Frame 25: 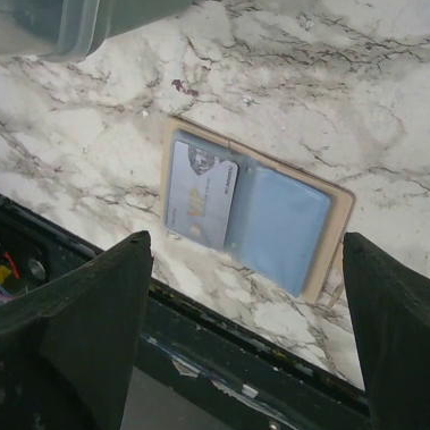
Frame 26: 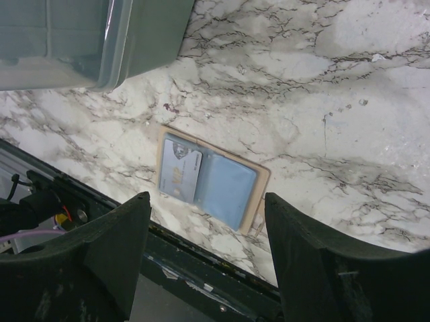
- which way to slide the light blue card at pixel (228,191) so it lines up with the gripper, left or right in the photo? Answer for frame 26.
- left
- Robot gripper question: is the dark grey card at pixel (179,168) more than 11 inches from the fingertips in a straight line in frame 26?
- no
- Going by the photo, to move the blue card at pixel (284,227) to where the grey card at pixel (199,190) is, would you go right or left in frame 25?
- left
